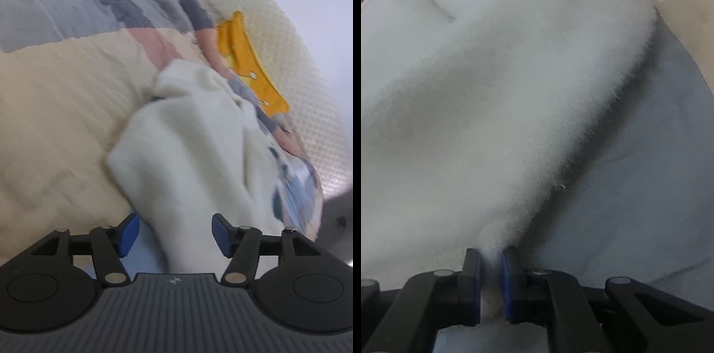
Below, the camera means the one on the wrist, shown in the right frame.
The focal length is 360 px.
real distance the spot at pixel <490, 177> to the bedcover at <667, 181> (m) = 0.080
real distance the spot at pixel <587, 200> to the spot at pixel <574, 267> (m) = 0.032
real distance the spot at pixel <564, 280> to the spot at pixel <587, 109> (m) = 0.096
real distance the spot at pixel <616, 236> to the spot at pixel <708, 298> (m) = 0.050
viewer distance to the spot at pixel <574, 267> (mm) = 159
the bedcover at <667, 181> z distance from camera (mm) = 153
